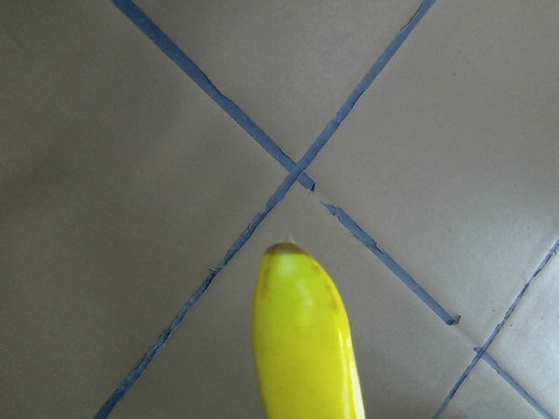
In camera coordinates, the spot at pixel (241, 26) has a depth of 30.5 centimeters.
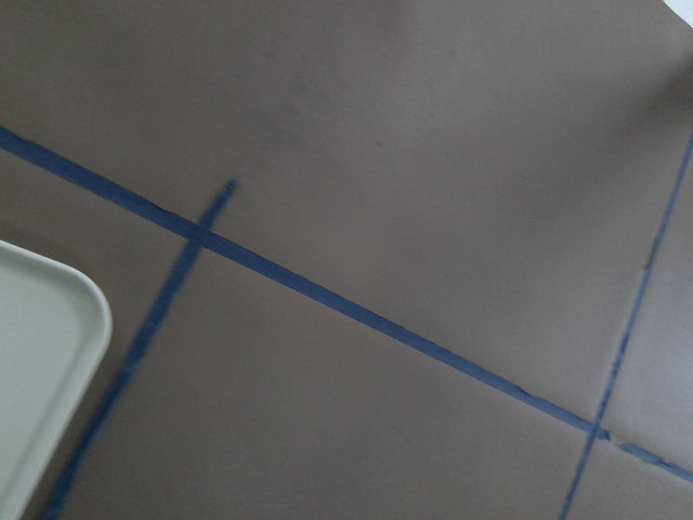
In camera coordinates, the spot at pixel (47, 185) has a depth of 25.6 centimeters.
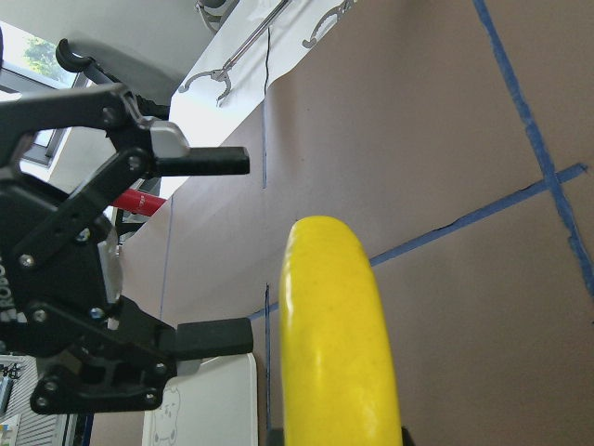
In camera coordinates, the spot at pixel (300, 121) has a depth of 67.2 centimeters.
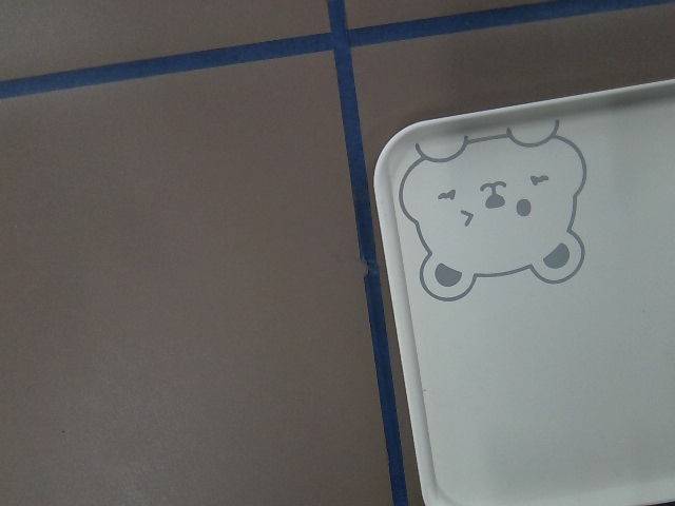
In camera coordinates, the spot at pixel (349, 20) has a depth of 28.4 centimeters.
